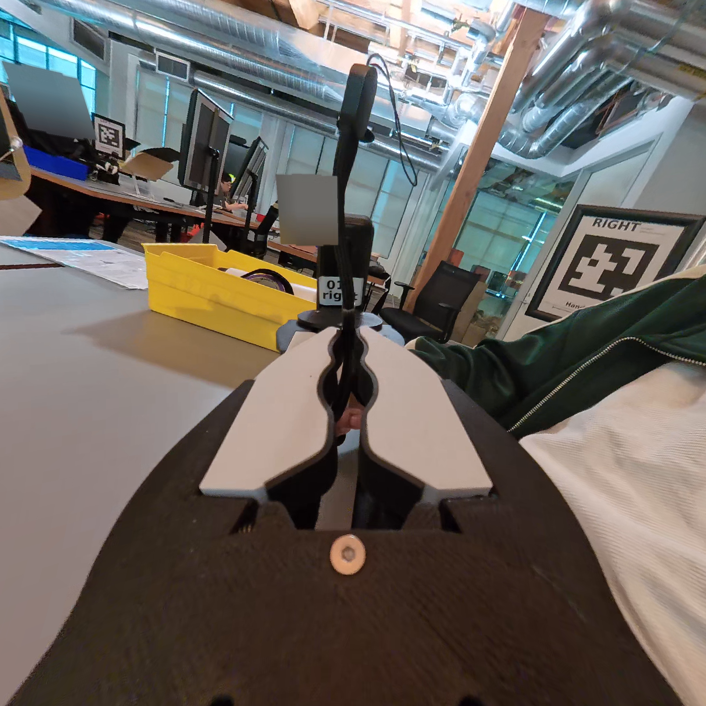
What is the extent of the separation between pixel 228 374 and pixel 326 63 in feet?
16.978

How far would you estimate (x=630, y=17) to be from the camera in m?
1.636

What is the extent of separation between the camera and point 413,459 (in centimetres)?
7.0

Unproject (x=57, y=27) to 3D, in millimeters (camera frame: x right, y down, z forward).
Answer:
(-4872, -5370, 4891)

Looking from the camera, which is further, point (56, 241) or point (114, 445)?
point (56, 241)

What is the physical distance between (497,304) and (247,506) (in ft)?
17.054

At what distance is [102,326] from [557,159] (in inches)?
192.74

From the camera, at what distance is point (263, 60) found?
4.394 m

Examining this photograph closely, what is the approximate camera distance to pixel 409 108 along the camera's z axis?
4.462 m

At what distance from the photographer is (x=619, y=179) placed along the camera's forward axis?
2752 mm

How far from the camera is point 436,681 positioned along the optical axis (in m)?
0.038

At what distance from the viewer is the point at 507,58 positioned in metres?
2.337

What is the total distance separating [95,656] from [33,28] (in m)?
8.572

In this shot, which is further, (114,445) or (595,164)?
(595,164)

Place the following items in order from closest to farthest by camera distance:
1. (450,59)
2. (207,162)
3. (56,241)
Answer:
(56,241) → (207,162) → (450,59)

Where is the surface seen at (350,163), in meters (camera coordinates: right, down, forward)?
(-0.001, -0.069, 0.108)

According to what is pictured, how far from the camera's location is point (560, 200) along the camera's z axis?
4.363 metres

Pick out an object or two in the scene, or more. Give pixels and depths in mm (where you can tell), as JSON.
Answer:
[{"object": "black bundled cable", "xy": [345, 158]}, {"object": "grey table", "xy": [95, 382], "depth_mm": 290}, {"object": "yellow bin", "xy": [213, 290], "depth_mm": 448}]
